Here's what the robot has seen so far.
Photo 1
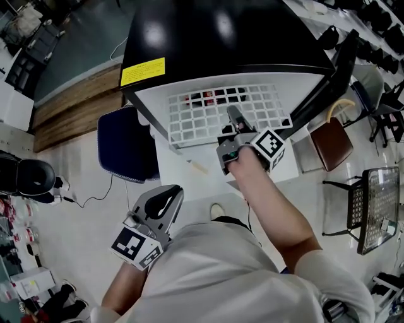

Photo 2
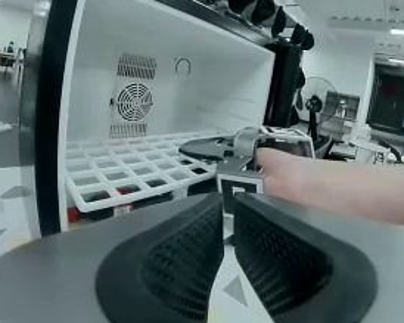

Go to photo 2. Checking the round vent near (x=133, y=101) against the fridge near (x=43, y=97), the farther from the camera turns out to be the round vent.
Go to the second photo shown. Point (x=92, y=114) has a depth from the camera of 40.2 cm.
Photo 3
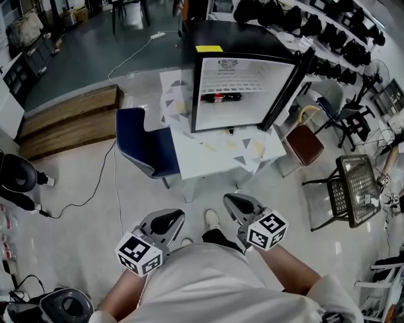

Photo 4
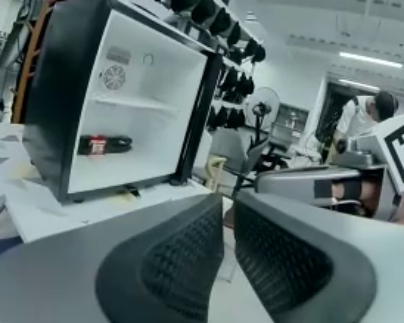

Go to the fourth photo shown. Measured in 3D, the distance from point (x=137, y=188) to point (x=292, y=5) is 332.8 cm.
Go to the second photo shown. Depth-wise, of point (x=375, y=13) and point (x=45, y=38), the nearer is point (x=45, y=38).
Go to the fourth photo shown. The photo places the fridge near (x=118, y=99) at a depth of 53.3 cm.
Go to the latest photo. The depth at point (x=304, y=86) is 436.0 cm.
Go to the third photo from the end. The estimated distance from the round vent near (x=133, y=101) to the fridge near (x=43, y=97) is 28.4 cm.
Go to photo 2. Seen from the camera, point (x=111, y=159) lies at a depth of 30.8 cm.
